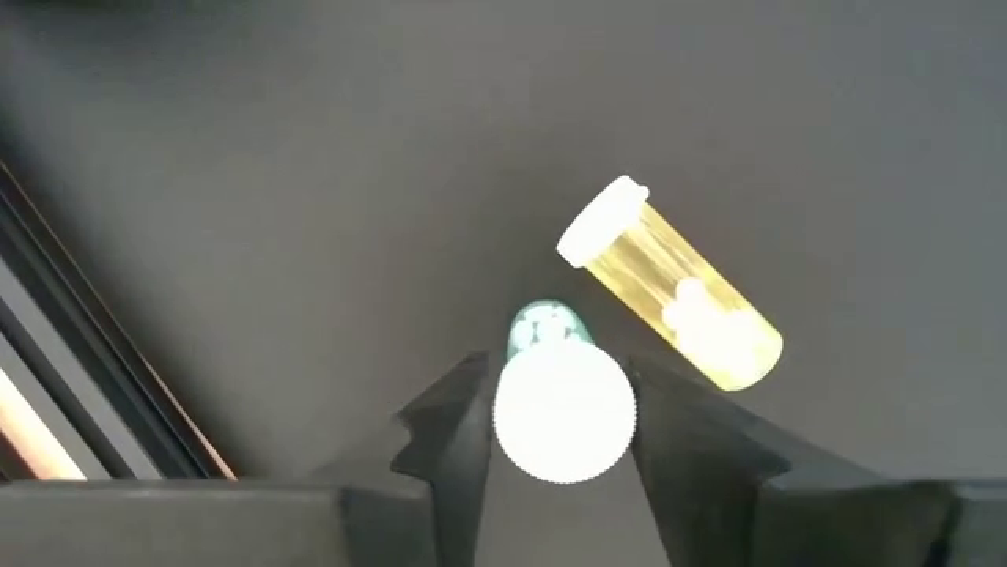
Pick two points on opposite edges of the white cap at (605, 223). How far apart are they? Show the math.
Actual size ≈ 1.1 cm
Edges: (587, 205), (617, 235)
Apparent size = √((617 - 587)² + (235 - 205)²) = 42 px
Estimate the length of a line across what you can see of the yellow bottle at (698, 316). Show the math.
Actual size ≈ 6.7 cm
Edges: (587, 205), (761, 379)
Apparent size = √((761 - 587)² + (379 - 205)²) = 246 px
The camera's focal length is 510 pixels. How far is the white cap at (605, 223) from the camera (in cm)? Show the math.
Depth = focal length · actual size / apparent size = 510 · 1.1 / 42 = 13.4 cm
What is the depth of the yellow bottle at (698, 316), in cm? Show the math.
Depth = focal length · actual size / apparent size = 510 · 6.7 / 246 = 13.9 cm
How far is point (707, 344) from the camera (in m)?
0.137
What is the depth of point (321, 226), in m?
0.143
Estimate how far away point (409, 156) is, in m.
0.140
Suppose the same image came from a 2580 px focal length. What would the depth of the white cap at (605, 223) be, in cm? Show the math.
Depth = focal length · actual size / apparent size = 2580 · 1.1 / 42 = 67.6 cm
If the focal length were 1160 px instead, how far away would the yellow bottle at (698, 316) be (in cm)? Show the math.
Depth = focal length · actual size / apparent size = 1160 · 6.7 / 246 = 31.6 cm
